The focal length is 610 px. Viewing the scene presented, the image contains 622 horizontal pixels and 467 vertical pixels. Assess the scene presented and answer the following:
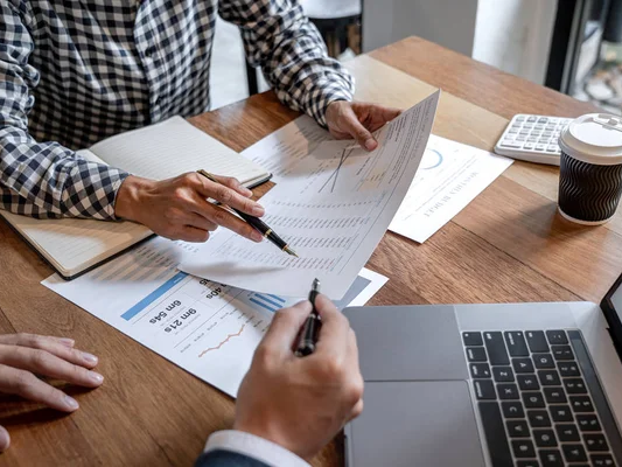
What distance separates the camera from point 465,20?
5.93 ft

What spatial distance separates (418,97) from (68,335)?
2.28 ft

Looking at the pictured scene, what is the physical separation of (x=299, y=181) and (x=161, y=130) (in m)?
0.28

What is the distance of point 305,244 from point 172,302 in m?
0.18

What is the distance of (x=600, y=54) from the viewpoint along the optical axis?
7.08 feet

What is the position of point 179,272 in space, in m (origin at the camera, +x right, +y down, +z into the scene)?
(-0.16, 0.05, 0.76)

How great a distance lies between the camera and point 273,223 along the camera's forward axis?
0.81m

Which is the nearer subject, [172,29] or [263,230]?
[263,230]

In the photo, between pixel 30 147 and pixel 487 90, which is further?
pixel 487 90

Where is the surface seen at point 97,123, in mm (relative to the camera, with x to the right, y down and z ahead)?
(-418, -216, 1186)

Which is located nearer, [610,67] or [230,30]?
[610,67]

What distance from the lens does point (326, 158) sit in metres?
0.94

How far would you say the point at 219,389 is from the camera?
61 cm

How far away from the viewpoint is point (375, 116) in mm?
956

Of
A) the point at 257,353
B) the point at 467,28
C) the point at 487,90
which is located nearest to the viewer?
the point at 257,353

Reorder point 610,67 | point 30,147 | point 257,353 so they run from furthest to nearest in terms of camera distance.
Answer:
point 610,67, point 30,147, point 257,353

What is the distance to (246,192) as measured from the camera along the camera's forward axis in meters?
0.80

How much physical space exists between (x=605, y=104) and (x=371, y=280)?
1842 millimetres

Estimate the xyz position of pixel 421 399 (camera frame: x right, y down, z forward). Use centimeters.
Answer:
(11, 16, 58)

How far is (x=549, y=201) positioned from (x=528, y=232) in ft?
0.25

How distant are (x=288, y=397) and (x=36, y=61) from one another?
87 centimetres

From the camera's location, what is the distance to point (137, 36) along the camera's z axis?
107 cm

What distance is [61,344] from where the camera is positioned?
0.64 meters
